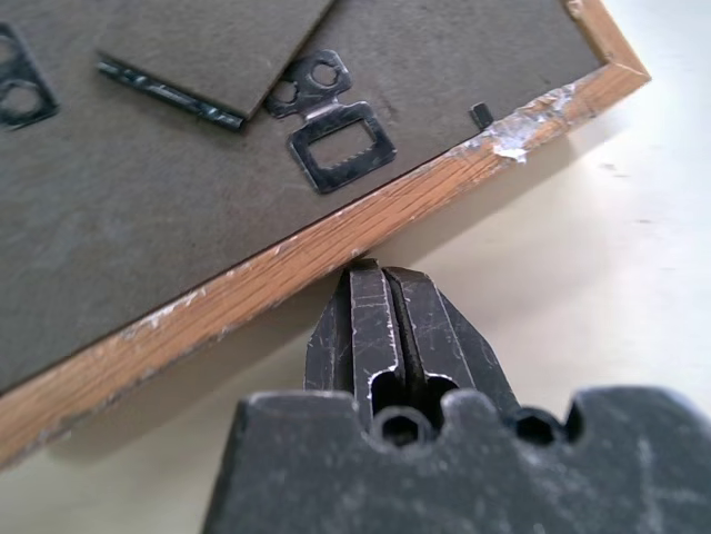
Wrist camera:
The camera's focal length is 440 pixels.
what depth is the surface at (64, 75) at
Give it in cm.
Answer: 8.6 centimeters
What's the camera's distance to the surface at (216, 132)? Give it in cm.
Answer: 9.3 centimeters
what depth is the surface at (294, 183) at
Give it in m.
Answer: 0.095 meters
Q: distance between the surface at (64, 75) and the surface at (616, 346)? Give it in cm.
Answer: 14.4 centimeters
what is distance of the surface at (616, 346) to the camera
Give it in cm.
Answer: 11.6 centimeters
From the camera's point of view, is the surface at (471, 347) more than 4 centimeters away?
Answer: yes
